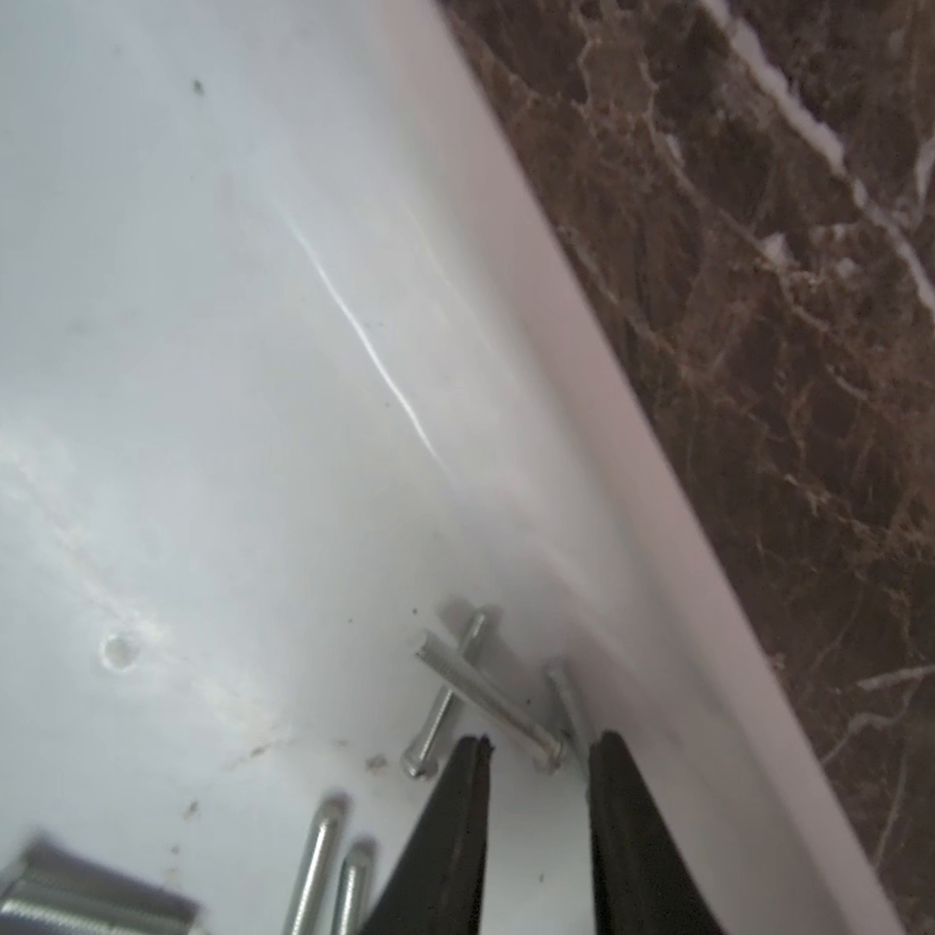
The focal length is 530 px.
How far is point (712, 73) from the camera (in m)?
0.110
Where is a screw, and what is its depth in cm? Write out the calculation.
Pixel: (468, 683)
Opposite edges: (421, 638), (560, 763)
Size in pixels = √((560 - 421)² + (763 - 638)²) = 187 px
Physical size ≈ 4.2 cm
Distance = focal length × physical size / size in pixels = 530 × 4.2 / 187 = 11.9 cm
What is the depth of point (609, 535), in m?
0.117
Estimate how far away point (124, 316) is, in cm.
8.8
